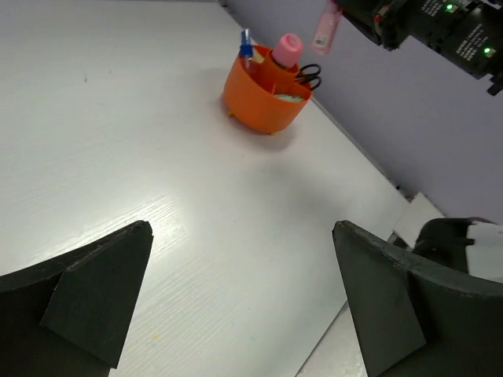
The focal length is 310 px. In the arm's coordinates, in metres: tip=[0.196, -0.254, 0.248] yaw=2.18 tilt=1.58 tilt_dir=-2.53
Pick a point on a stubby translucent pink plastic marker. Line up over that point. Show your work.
Stubby translucent pink plastic marker: pixel (331, 17)
Spot straight below the gripper: (150, 339)
Offset right in the picture ≈ 0.111 m
Offset up in the picture ≈ 0.336 m
Picture right, in the arm's axes = (cos(yaw), sin(yaw)) = (cos(2.18), sin(2.18)) = (-0.572, 0.820)
Picture up, in the arm's axes = (-sin(yaw), cos(yaw)) = (-0.820, -0.572)
Move = offset right × picture right + offset up × picture up = 0.111 × (-0.572, 0.820) + 0.336 × (-0.820, -0.572) = (-0.339, -0.101) m
Target = tip + move = (0.196, -0.254) + (-0.339, -0.101) = (-0.143, -0.355) m
Length of the move = √((-0.339)² + (-0.101)²) = 0.354 m
Lined up to begin with (within 0.02 m)? 0.354 ≥ 0.02, so no
